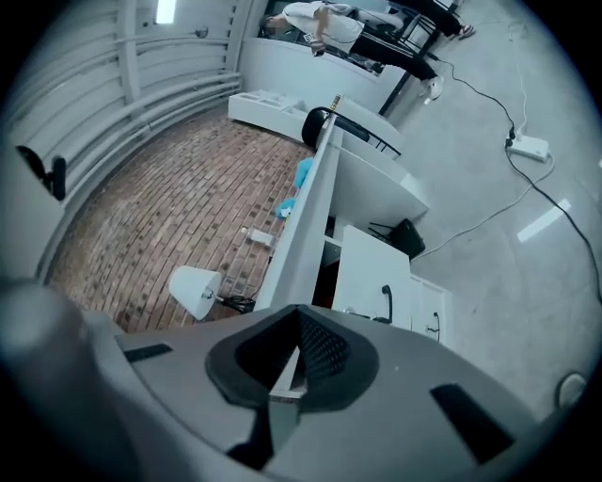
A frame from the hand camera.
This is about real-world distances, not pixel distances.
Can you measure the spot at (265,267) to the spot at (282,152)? Close to 114.7cm.
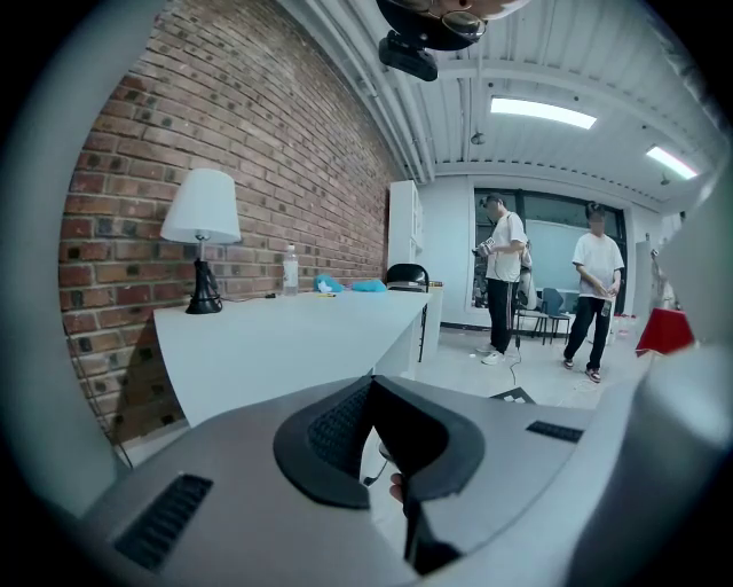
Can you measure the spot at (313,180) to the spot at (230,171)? Close to 46.1cm.
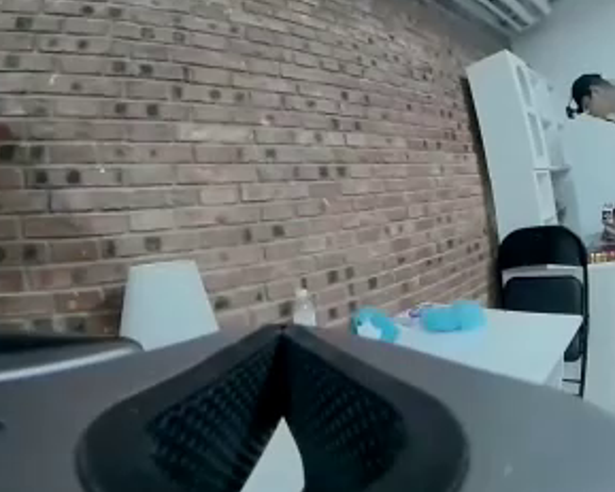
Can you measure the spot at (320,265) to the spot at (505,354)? Close to 58.7cm.
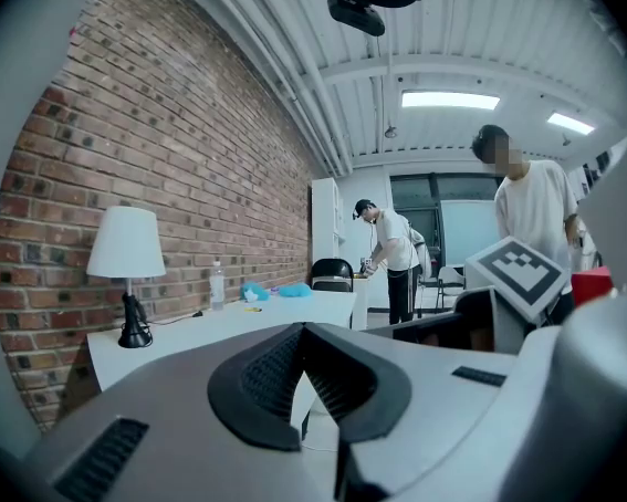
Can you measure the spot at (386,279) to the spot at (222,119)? Close to 286.8cm.
